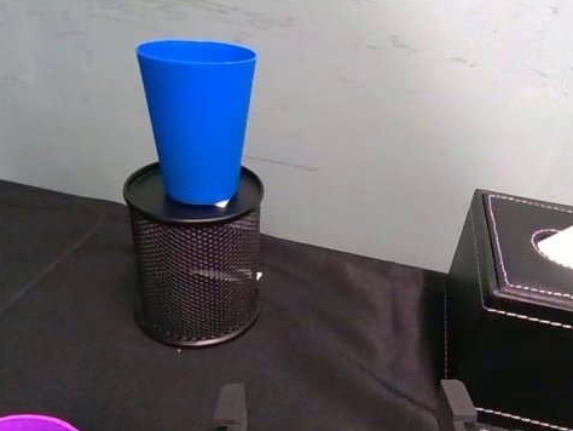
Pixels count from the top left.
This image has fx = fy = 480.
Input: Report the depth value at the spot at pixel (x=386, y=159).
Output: 643 millimetres
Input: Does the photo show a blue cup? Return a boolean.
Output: True
